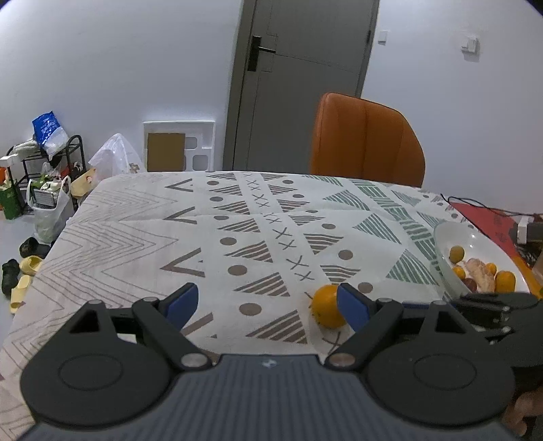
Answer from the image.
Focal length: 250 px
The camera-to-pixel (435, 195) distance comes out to 49.7cm.
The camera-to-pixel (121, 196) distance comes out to 32.0cm.
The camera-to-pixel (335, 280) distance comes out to 24.8cm.
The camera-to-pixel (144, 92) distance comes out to 123.8cm.
